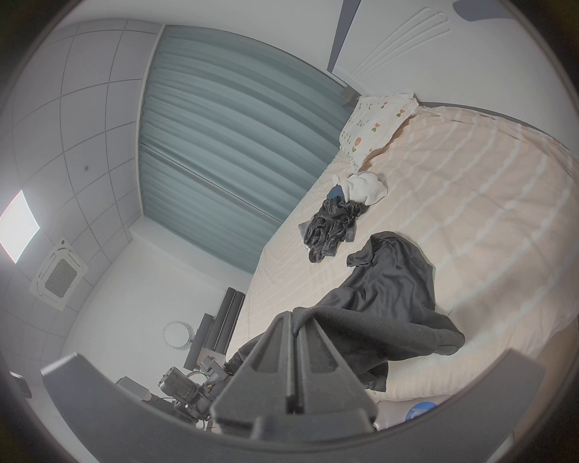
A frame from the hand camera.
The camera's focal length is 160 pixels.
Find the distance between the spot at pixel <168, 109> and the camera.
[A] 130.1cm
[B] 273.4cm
[A] 130.1cm
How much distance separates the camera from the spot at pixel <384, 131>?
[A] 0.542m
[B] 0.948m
[A] 0.542m
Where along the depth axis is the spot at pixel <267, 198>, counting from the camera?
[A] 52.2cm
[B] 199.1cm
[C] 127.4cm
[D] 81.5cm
[B] 199.1cm
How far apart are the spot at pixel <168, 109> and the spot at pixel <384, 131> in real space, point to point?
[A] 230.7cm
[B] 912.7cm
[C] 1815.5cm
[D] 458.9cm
[A] 230.7cm
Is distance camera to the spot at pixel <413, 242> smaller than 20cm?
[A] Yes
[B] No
[B] No
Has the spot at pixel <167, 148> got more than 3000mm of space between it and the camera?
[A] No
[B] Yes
[A] No
